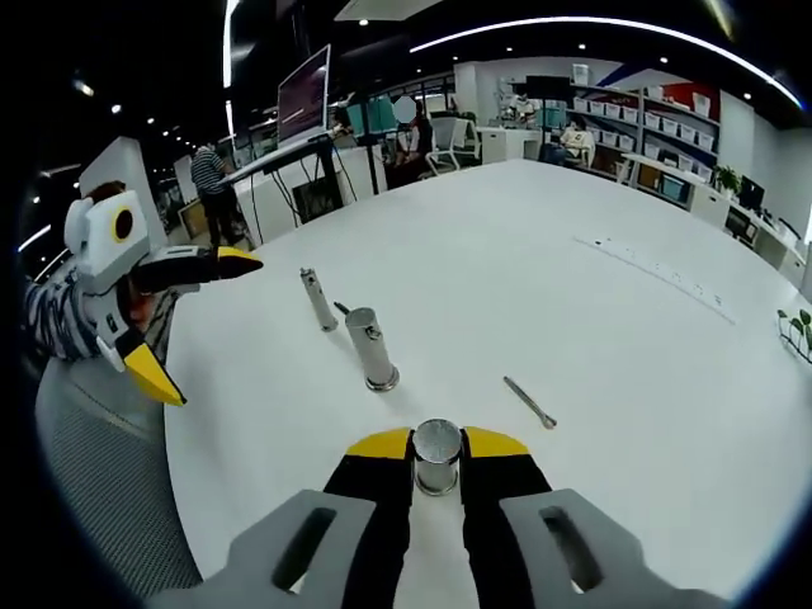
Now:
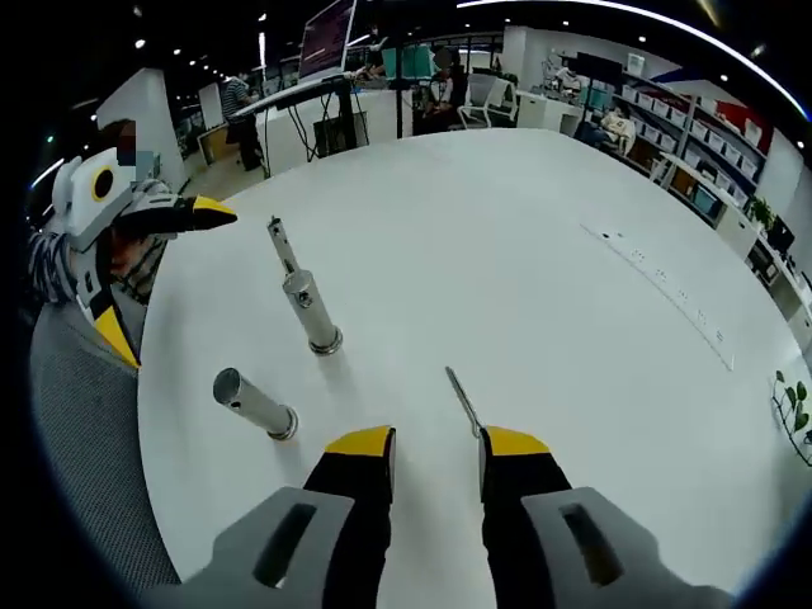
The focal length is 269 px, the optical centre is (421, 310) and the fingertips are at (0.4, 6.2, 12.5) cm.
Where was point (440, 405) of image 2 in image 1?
[504, 412]
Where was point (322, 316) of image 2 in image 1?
[381, 353]
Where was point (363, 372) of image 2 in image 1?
[428, 401]
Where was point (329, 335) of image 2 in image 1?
[386, 372]
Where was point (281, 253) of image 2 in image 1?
[316, 303]
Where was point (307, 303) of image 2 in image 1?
[376, 335]
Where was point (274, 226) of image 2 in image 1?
[309, 276]
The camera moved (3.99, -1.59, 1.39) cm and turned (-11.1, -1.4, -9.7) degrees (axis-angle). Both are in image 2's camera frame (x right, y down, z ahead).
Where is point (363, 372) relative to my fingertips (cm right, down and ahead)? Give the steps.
In image 1: (428, 401)
Lens distortion: small
Without the rotation = (428, 401) rotated by (11.1, 1.4, 9.7) degrees = (424, 347)
Parallax in x = 424 - 363 = 61 px
Pixels from centre = 424 - 421 = 3 px
Depth = (focal length * move right - pixels from centre * move ahead) / parallax = (269 * 3.99 - 3 * 1.39) / 61 = (1073.31 - 4.17) / 61 = 1069.14 / 61 = 17.5 cm
Right of the camera ~ -3.9 cm
Down from the camera ~ 4.2 cm
From the fingertips = (right, down, depth) - fingertips = (-3.9, 4.2, 17.5) - (0.4, 6.2, 12.5) = (-4.3, -2.0, 5.0) cm
If I closed now, would that point be between the fingertips? no
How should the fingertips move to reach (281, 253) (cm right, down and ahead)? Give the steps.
In image 1: (316, 303)
Lens distortion: too large to triangulate
Depth ~ 20.8 cm
Right of the camera ~ -12.3 cm
Down from the camera ~ -5.0 cm
From the fingertips = (right, down, depth) - fingertips = (-12.3, -5.0, 20.8) - (0.4, 6.2, 12.5) = (-12.7, -11.2, 8.3) cm
If I closed now, would that point be between the fingertips? no
